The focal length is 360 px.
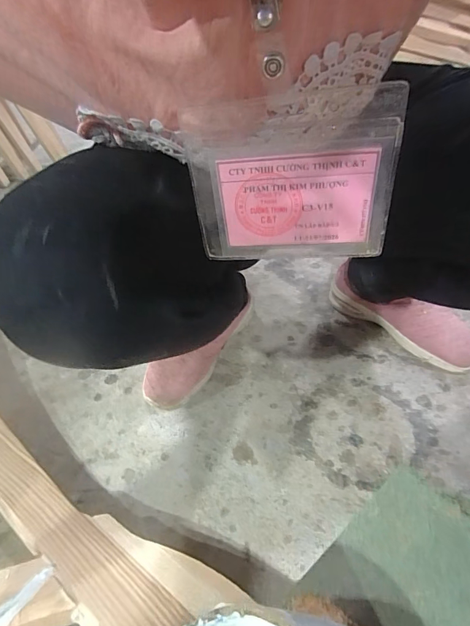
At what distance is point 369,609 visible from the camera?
0.131m

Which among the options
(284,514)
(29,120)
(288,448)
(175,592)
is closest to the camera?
(175,592)

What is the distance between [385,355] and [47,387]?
1.634ft

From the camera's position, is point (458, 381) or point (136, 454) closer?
point (136, 454)

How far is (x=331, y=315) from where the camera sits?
0.602 meters

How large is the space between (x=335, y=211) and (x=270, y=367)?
359 millimetres

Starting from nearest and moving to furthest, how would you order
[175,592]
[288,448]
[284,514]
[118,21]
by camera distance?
[118,21] < [175,592] < [284,514] < [288,448]

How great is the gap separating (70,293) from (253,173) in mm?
109

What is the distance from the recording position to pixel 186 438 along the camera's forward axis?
1.479ft

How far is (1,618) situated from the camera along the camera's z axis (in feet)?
0.927

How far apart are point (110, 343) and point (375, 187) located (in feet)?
0.525

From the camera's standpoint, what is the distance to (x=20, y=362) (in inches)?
22.64

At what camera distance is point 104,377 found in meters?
0.536

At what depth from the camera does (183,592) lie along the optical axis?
0.303m

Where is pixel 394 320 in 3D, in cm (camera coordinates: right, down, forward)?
(22.9, 1.0, 51.7)

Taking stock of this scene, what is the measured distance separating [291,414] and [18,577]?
0.315m

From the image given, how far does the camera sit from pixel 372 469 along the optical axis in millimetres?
405

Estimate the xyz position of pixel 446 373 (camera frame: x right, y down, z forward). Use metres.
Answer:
(0.291, 0.083, 0.494)

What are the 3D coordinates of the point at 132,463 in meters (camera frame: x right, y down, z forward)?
(-0.122, 0.181, 0.432)

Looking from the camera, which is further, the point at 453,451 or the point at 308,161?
the point at 453,451

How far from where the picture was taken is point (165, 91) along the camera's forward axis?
7.41 inches

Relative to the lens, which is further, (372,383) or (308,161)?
(372,383)

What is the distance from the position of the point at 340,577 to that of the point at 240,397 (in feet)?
1.155
